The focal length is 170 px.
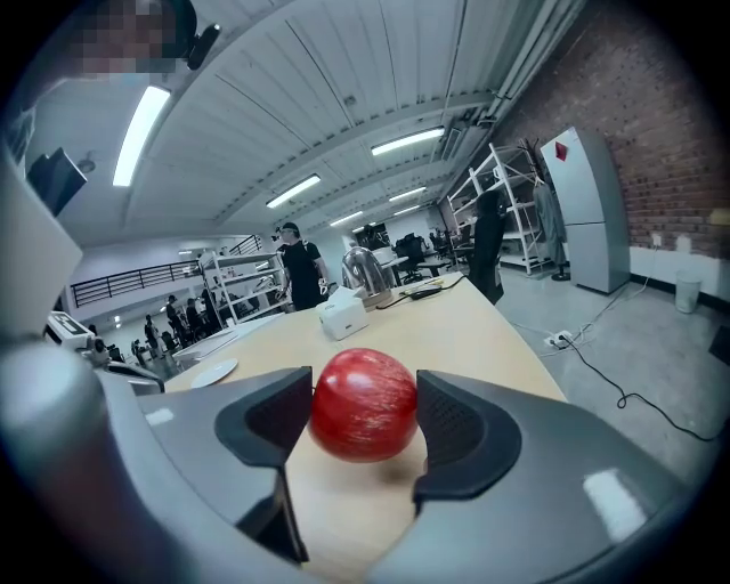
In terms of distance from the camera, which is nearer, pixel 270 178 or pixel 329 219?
pixel 270 178

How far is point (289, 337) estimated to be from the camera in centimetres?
54.1

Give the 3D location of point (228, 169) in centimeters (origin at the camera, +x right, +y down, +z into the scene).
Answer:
(-199.7, -168.1, 181.9)

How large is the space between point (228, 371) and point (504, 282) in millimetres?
3046

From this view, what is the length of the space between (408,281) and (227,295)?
3.828 meters

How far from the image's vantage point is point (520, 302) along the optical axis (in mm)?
1522

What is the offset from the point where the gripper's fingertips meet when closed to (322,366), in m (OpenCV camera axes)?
(-0.076, 0.098, 0.192)

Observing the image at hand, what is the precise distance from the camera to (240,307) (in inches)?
130.27

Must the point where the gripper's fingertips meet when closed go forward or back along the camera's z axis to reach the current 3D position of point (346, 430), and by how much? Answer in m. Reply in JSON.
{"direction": "back", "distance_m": 0.035}

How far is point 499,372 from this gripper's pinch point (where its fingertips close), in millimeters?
165

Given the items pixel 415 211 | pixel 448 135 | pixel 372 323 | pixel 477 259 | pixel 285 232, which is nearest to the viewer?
pixel 372 323

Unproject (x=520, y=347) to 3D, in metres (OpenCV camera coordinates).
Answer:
(0.194, 0.078, 0.169)

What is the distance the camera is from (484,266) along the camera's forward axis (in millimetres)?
1024

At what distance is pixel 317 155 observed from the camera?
2.188 m

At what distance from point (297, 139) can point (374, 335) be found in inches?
110.69

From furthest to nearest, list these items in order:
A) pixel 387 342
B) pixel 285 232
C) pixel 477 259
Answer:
pixel 285 232, pixel 477 259, pixel 387 342

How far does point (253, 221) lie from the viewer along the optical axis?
3.846m

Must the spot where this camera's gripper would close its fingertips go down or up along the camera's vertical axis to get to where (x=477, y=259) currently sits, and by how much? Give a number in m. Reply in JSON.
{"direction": "up", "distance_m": 0.221}

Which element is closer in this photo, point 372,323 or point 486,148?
point 372,323

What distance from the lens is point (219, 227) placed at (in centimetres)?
305.5

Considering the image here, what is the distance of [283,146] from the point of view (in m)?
1.913

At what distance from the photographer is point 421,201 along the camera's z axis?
465.0 cm

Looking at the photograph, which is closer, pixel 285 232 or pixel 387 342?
pixel 387 342

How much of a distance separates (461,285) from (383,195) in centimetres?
498.3

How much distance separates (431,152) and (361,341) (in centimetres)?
409.1

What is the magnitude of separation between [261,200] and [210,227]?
49.61 inches

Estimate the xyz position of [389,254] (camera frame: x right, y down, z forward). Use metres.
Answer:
(0.367, -0.497, 2.762)
